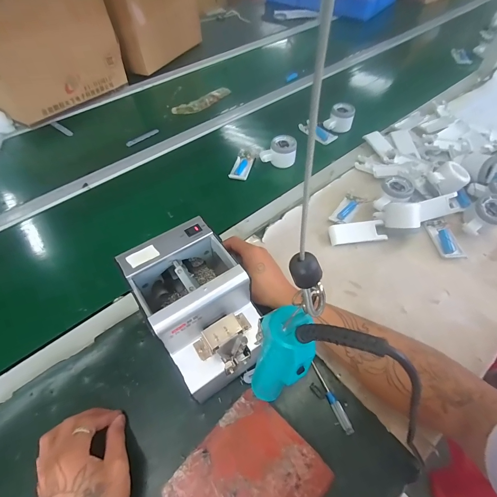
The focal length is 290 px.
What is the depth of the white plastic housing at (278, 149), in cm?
68.2
